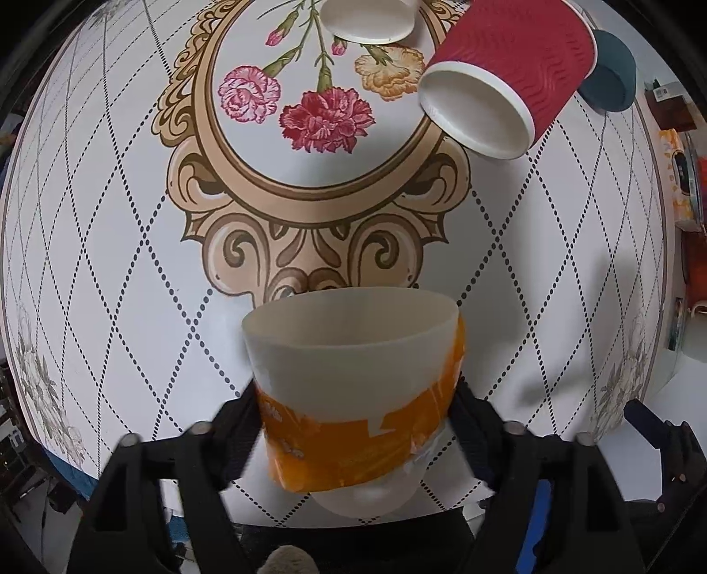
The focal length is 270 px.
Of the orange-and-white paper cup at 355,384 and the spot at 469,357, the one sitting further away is the spot at 469,357.
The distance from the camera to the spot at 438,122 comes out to 124 mm.
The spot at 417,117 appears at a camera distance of 127 mm.
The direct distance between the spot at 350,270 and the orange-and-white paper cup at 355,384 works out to 77 mm.
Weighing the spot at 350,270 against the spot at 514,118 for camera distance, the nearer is the spot at 514,118.
